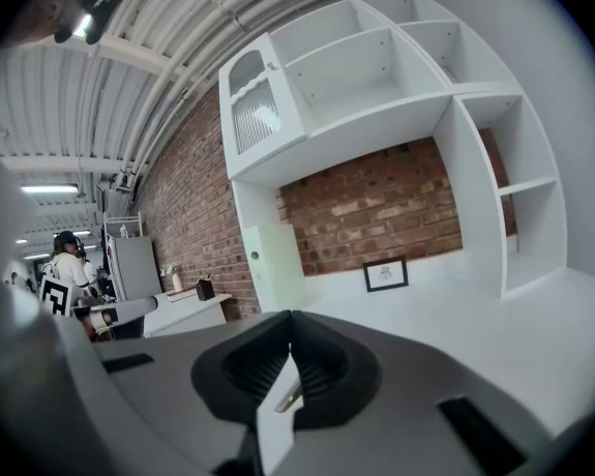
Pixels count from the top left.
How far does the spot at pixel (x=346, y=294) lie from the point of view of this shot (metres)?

Maybe 0.575 m.

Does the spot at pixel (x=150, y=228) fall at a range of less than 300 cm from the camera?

yes

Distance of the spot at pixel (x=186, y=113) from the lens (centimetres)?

I'd estimate 119.2 cm.

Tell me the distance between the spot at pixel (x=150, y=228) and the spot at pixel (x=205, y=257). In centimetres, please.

I get 170.8 cm.

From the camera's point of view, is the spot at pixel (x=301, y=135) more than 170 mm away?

yes

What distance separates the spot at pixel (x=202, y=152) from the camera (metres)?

The spot at pixel (x=202, y=152) sits about 1.059 m away.

